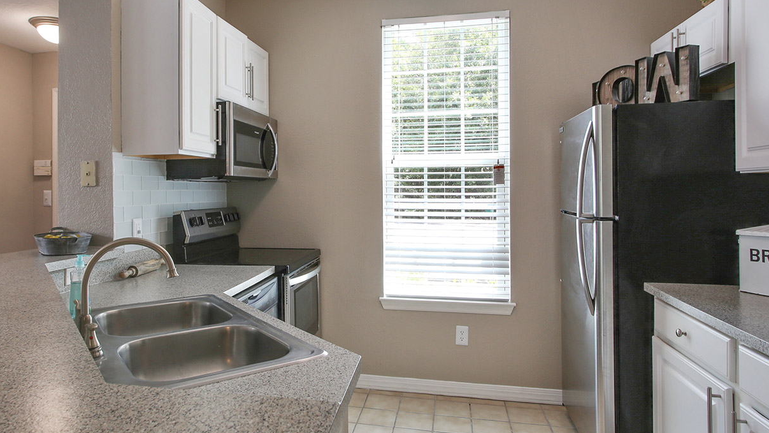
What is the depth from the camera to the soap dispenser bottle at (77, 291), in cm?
138.3
